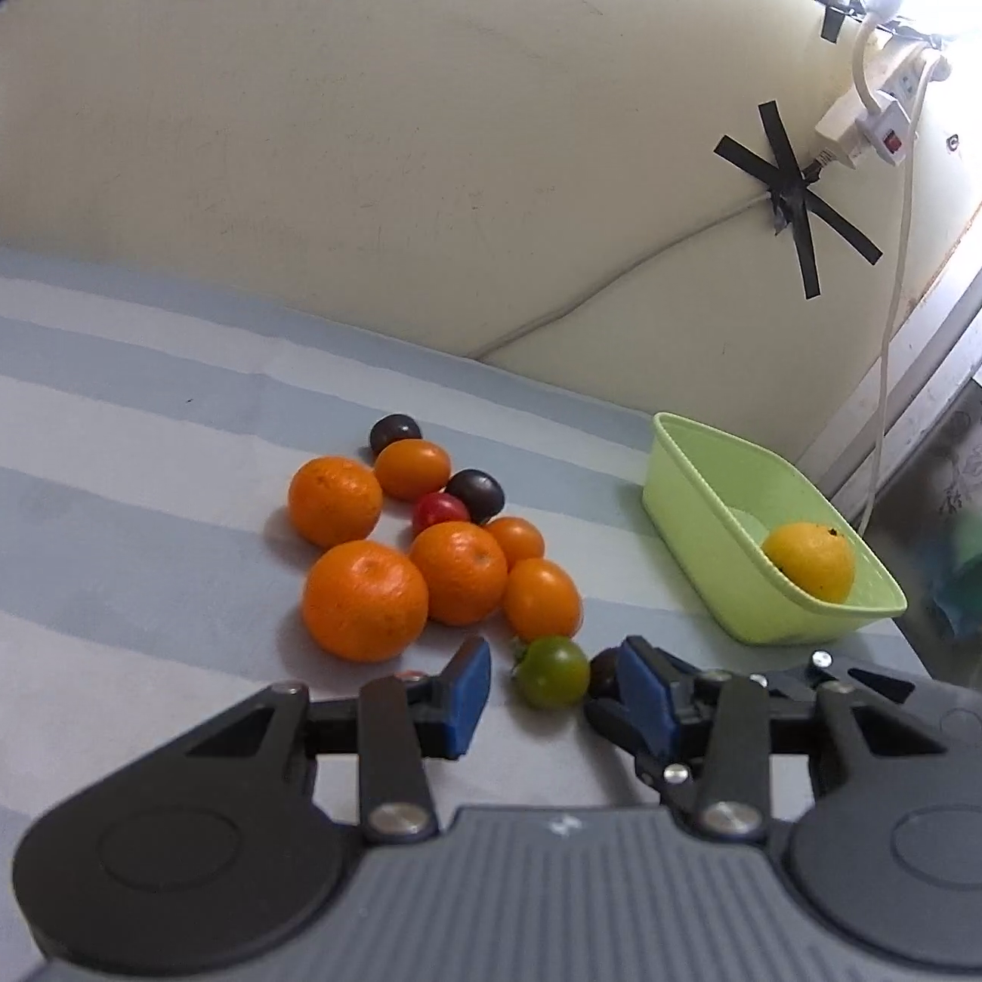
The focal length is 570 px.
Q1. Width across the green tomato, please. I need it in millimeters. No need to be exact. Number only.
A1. 27

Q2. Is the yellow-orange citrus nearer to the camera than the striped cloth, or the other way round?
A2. striped cloth

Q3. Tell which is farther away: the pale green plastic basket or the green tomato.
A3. pale green plastic basket

